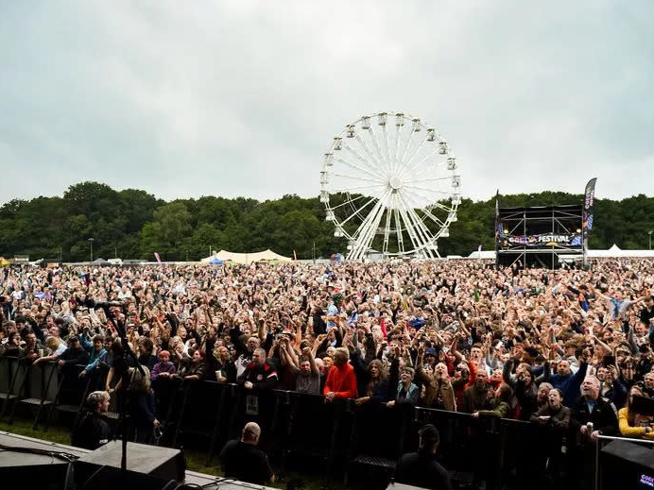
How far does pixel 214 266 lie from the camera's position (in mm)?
38255

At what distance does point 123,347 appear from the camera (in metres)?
3.36

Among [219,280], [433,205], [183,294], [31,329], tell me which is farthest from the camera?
[433,205]

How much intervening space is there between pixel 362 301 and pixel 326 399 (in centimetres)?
1000

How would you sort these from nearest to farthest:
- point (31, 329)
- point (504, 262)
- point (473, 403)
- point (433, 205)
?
point (473, 403) < point (31, 329) < point (504, 262) < point (433, 205)

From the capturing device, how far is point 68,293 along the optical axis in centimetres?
2042

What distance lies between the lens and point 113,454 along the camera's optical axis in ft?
11.5

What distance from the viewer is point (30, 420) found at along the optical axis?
881 centimetres

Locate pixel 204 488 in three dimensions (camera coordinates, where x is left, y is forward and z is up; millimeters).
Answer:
(769, 3236, -1537)

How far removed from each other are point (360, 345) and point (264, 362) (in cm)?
319

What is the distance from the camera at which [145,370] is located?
6.05m

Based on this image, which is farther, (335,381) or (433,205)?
(433,205)

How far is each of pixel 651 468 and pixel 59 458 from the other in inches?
153

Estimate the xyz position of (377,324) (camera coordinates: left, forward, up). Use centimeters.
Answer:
(-108, 1083, -169)

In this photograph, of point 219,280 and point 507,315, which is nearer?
point 507,315

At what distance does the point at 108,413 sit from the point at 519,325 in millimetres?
7702

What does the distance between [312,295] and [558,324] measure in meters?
9.76

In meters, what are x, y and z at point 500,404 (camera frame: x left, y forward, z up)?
(-1.90, 5.54, -1.75)

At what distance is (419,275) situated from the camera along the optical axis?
2686 cm

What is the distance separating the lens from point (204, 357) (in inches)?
300

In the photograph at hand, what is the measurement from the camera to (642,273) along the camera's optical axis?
23.5 m

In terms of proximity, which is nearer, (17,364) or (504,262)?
(17,364)

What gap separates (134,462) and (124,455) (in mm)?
484
